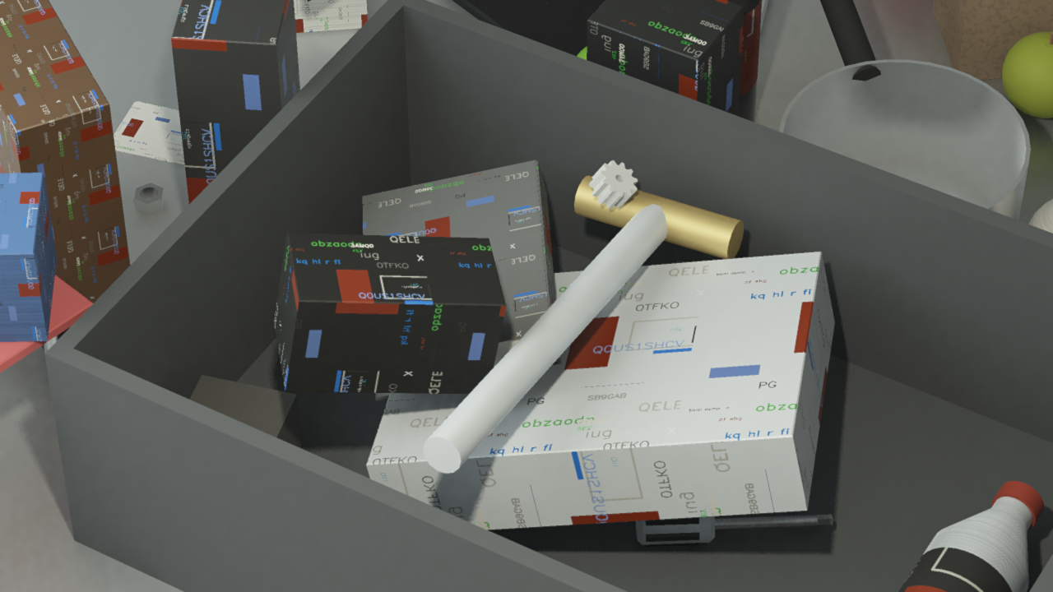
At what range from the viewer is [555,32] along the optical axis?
238.4cm

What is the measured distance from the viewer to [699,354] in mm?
1990

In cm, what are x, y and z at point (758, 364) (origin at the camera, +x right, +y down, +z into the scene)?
(14.3, 4.2, 196.8)

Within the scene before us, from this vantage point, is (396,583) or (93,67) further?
(93,67)

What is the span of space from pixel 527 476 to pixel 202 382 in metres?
0.235

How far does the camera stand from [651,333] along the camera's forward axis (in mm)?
2020

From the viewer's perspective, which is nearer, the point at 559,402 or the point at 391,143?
the point at 559,402

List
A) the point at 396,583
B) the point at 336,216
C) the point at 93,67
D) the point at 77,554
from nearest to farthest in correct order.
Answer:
the point at 396,583
the point at 77,554
the point at 336,216
the point at 93,67

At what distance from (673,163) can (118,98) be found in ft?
1.523

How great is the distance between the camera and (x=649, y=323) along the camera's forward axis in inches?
79.91

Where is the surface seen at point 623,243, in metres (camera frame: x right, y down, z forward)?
(0.062, -0.033, 2.045)

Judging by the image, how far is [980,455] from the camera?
2085mm

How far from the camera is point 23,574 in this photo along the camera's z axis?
6.629 feet

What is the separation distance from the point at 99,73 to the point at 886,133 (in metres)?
0.582

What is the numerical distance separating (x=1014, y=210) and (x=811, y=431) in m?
0.281

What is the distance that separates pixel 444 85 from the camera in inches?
85.99

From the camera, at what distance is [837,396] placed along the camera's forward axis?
2.123m
